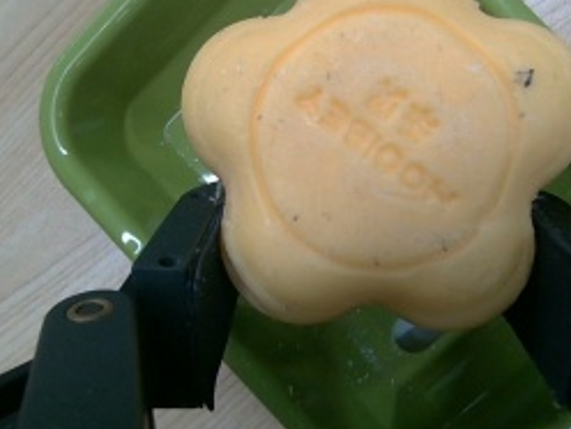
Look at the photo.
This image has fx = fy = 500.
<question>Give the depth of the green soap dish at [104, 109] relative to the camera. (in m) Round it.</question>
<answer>That's 0.11 metres.</answer>
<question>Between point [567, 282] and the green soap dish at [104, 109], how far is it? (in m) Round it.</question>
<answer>The distance is about 0.10 metres.</answer>
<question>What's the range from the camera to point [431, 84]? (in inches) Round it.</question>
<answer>About 2 inches from the camera.</answer>
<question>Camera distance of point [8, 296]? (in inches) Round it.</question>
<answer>That's 6 inches.</answer>
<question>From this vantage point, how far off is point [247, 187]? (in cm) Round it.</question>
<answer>Estimated at 6 centimetres.</answer>
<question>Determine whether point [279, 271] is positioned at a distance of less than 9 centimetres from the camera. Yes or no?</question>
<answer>yes</answer>
